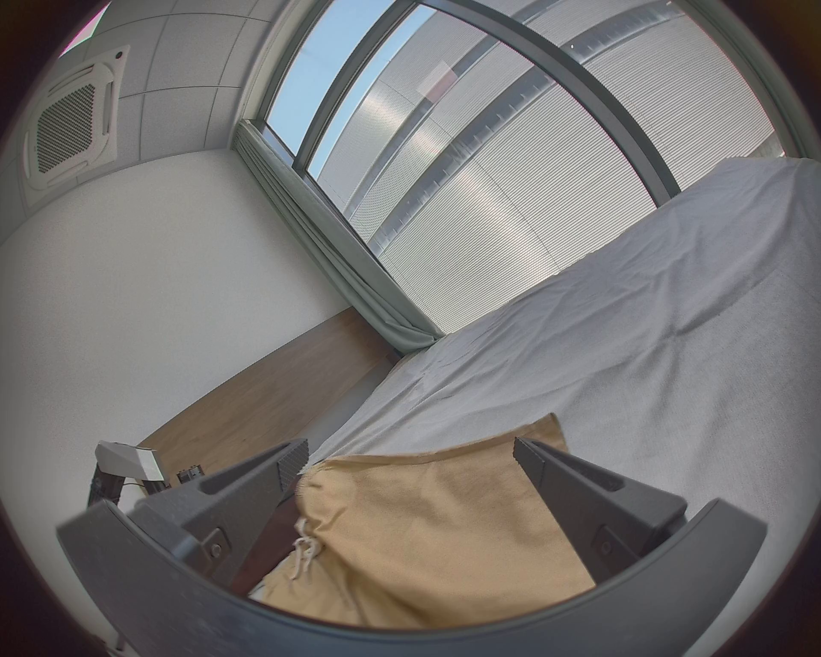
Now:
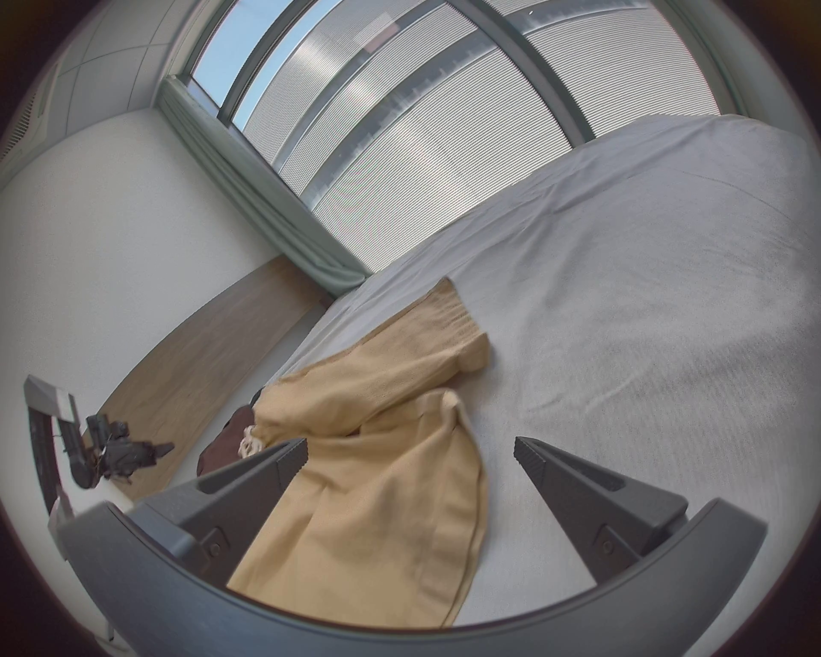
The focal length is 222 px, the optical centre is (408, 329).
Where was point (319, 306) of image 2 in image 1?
[385, 362]
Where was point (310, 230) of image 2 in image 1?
[380, 286]
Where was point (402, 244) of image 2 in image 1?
[474, 305]
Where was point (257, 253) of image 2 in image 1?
[328, 304]
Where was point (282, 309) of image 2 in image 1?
[348, 362]
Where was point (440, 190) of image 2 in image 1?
[516, 250]
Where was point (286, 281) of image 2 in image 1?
[354, 334]
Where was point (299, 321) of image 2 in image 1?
[363, 376]
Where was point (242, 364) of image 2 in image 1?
[303, 416]
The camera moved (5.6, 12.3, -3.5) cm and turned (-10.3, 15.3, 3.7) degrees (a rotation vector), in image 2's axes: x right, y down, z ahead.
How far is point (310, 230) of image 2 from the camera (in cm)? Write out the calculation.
In image 1: (380, 286)
Lens distortion: too large to triangulate
Depth by eye ≈ 112.6 cm
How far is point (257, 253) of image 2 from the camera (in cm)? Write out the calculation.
In image 1: (328, 304)
Lens distortion: too large to triangulate
Depth by eye ≈ 114.8 cm
